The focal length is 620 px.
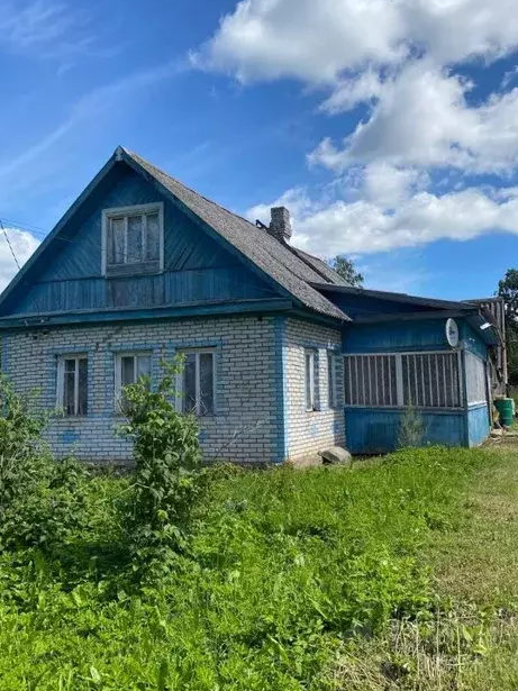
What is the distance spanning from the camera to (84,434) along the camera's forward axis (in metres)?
12.4

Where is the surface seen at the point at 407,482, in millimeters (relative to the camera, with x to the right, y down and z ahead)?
(1883, 1733, 7980)

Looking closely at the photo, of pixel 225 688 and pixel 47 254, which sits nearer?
pixel 225 688

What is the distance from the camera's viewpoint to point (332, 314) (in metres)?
12.4

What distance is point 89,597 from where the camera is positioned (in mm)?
4402

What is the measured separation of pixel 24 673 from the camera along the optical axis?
3.21m

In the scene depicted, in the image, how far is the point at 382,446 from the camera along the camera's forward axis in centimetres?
1333

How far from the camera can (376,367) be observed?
13.5m

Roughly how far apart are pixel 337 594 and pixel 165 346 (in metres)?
8.29

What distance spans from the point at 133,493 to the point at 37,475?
130 cm

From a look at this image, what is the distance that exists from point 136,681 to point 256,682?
0.57 m

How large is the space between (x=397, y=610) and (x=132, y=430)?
2.32m

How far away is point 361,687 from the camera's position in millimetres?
3159

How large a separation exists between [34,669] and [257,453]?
781cm

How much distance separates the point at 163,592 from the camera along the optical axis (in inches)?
172

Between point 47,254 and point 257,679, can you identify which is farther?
point 47,254

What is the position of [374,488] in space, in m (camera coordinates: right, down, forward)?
(1.40, 1.72, 7.60)

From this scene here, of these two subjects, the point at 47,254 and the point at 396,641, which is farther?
the point at 47,254

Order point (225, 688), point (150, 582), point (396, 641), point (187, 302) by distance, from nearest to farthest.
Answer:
point (225, 688) → point (396, 641) → point (150, 582) → point (187, 302)

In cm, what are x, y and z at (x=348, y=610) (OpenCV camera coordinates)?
(55, 161, 386)

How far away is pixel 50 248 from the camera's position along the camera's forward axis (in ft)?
41.8

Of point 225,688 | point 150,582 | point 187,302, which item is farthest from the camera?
point 187,302

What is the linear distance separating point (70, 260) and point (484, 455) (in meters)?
8.87
